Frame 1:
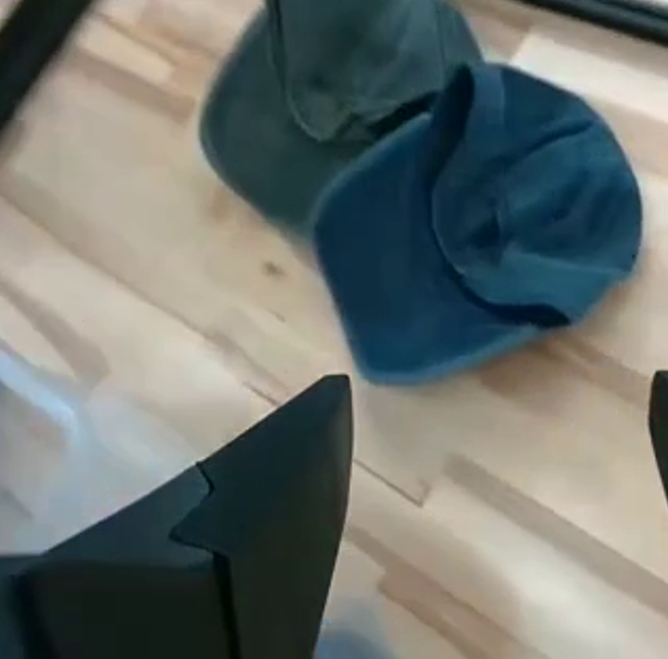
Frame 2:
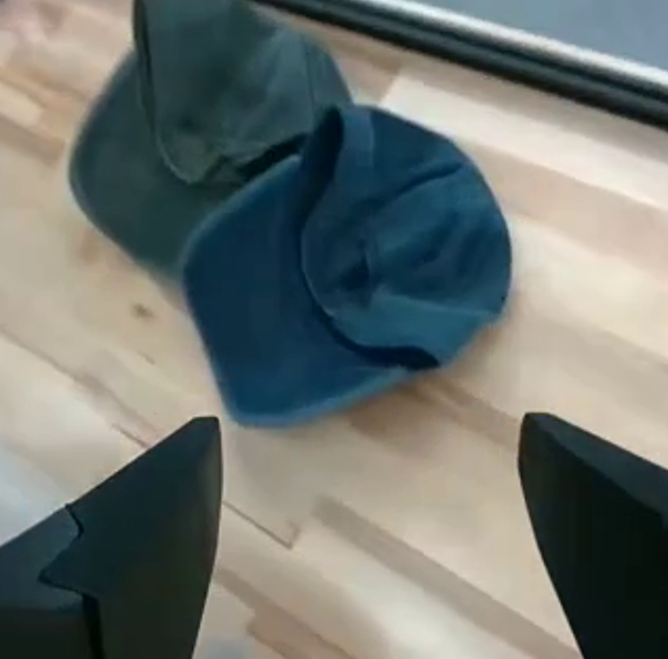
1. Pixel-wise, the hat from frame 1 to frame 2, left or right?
left
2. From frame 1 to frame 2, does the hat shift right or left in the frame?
left
